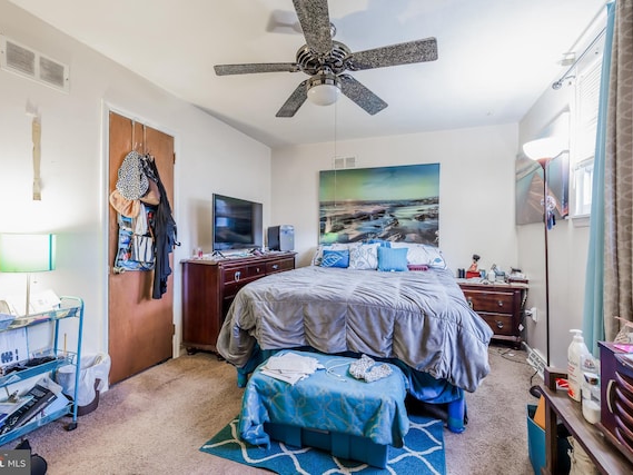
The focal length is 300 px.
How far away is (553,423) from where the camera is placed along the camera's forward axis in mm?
1293

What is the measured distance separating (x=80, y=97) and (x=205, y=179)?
4.47ft

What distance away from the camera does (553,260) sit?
2573mm

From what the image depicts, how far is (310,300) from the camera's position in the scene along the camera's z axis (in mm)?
2040

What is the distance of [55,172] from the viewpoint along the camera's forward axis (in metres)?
2.01

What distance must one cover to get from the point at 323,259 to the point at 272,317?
1.75 m

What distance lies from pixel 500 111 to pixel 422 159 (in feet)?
3.27

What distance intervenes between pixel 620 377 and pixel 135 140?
324 centimetres

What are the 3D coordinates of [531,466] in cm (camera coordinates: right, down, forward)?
(109, 116, 156)

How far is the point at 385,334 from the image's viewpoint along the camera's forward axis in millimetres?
1886

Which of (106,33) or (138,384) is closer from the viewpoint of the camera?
(106,33)

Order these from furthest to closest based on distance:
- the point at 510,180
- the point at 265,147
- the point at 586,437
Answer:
the point at 265,147, the point at 510,180, the point at 586,437

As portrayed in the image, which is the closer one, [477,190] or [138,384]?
[138,384]

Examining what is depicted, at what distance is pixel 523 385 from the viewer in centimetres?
242

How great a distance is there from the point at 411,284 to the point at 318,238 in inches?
88.8

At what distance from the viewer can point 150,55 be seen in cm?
225

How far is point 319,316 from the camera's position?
6.60 ft

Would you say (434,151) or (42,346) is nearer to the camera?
(42,346)

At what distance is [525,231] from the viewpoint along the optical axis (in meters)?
3.44

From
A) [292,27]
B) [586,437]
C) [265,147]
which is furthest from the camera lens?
[265,147]

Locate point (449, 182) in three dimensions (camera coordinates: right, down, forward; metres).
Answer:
(1.74, -0.71, 3.99)

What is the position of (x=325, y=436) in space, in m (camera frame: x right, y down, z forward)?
(0.05, 1.09, 1.65)

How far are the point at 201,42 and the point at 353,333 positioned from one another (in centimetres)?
223
